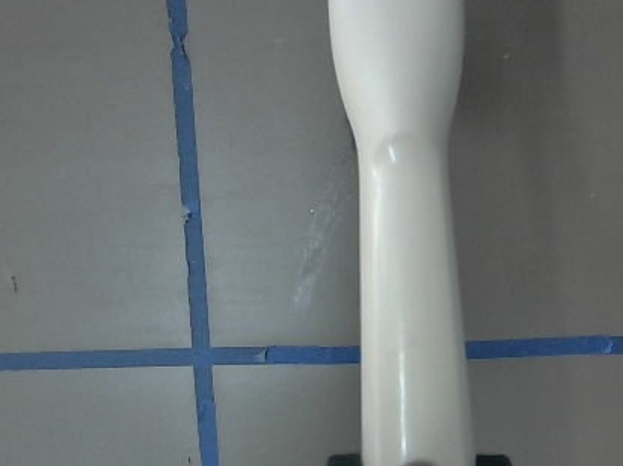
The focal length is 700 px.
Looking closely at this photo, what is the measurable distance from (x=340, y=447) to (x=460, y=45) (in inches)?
10.37

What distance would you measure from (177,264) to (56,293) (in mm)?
70

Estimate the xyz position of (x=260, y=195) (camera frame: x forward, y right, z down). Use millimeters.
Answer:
(375, -27, -20)

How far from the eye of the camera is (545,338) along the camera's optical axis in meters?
0.364

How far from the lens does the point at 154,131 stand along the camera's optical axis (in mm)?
378

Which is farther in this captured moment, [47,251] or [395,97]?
[47,251]

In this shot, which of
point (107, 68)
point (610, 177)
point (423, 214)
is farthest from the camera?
point (107, 68)

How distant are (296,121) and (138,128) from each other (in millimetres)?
84

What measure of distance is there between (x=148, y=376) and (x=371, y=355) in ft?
0.863

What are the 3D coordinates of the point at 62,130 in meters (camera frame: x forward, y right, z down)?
(0.384, -0.132, -0.054)

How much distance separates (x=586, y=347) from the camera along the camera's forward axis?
1.188ft

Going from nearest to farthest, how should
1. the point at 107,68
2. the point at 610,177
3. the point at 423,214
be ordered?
1. the point at 423,214
2. the point at 610,177
3. the point at 107,68

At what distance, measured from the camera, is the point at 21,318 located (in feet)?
1.312

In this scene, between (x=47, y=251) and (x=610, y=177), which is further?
(x=47, y=251)

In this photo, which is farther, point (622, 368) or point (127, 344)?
point (127, 344)

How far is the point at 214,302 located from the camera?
385mm

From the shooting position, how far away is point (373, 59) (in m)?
0.180

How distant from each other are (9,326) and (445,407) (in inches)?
12.65

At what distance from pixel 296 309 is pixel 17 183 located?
6.50 inches

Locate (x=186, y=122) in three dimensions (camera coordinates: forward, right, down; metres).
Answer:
(0.375, -0.065, -0.058)

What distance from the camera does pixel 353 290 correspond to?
0.375 meters

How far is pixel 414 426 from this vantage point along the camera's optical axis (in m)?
0.146

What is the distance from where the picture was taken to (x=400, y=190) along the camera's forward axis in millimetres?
167
